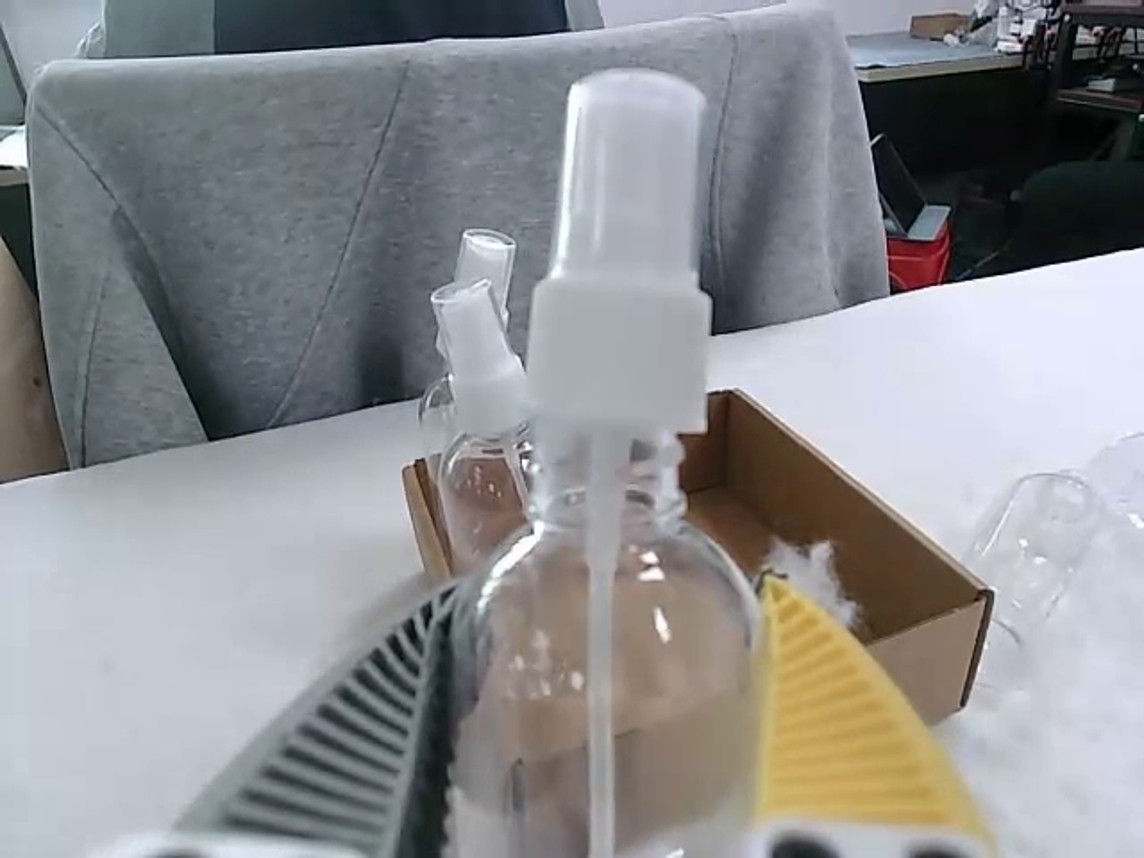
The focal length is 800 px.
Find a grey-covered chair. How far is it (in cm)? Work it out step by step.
Pixel: (360, 235)
Edge pixels: (38, 269), (865, 131)
Size in the image = √((865 - 38)² + (269 - 131)²) = 838 px
Real size ≈ 50.9 cm
Distance = focal length · real size / size in the image = 800 · 50.9 / 838 = 48.6 cm
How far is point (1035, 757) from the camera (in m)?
0.248
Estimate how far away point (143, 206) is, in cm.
42.8
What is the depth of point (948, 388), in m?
0.437
